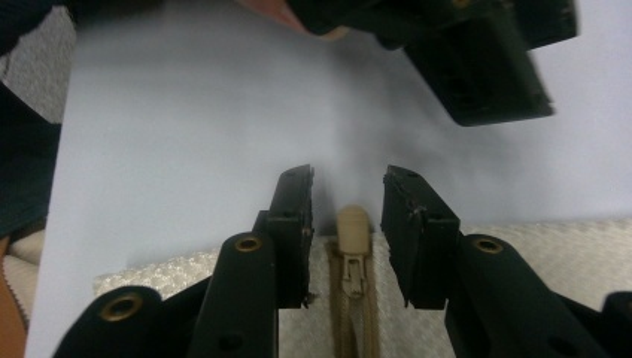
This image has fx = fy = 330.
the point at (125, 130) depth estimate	12.7 centimeters
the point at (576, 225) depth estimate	11.1 centimeters
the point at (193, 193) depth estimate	12.0 centimeters
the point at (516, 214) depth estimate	11.7 centimeters
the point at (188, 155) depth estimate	12.4 centimeters
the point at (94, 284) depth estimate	10.6 centimeters
